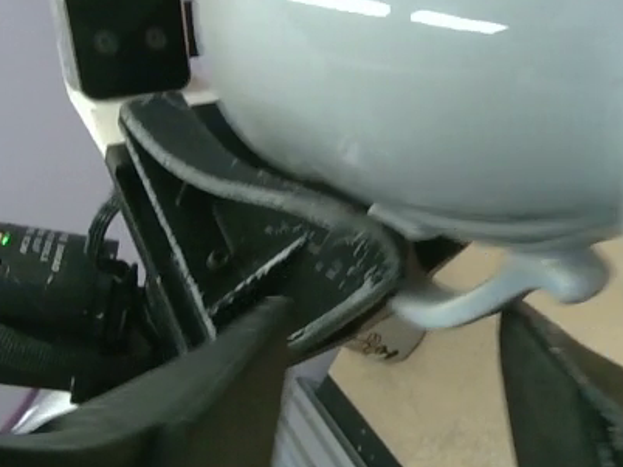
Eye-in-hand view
[request] I need to center on the white mug seen at x=538, y=56. Shift left or right?
[reply] right
